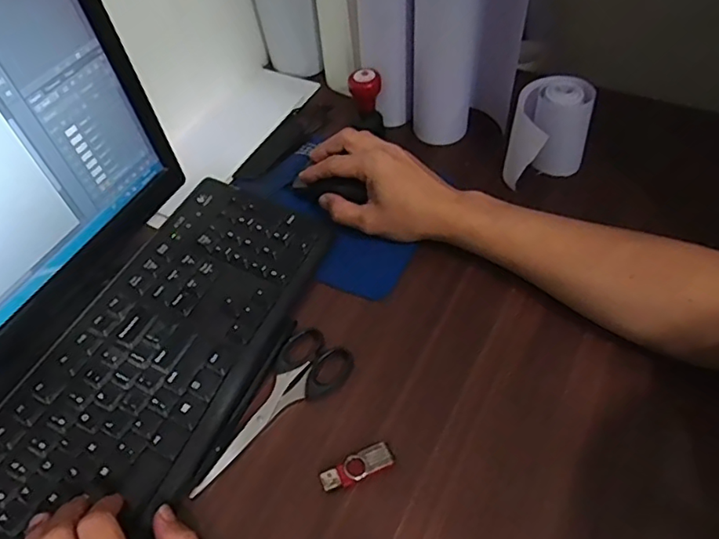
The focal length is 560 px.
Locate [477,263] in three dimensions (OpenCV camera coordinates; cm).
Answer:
(10.7, -0.5, 50.5)

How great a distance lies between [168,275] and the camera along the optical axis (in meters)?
0.492

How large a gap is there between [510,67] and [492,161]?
12.2 cm

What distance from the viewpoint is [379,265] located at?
51.7cm

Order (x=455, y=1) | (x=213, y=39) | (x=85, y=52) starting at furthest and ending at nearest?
(x=213, y=39) > (x=455, y=1) > (x=85, y=52)

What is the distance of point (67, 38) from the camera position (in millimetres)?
366

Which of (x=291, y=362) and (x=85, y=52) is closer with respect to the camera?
(x=85, y=52)

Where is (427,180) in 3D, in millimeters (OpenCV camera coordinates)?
(63, -82, 516)

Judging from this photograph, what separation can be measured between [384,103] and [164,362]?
37.6 centimetres

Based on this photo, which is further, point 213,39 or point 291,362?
point 213,39

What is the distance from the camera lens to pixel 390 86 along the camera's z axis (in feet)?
2.035

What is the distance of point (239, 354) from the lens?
45.4 centimetres

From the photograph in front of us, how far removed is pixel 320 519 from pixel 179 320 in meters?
0.198

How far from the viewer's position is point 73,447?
0.403 metres

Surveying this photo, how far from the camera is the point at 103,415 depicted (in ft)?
1.370

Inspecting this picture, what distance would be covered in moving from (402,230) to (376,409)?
0.169 meters

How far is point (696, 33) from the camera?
0.825m

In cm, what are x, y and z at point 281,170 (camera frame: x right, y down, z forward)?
(-8.4, -10.6, 60.2)

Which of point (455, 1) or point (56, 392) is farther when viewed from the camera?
point (455, 1)

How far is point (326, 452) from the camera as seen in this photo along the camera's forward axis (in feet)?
1.342

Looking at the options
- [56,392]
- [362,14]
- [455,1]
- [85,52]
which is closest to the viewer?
[85,52]

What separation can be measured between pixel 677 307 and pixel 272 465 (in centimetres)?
31.8

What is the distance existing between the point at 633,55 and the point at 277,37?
685 mm
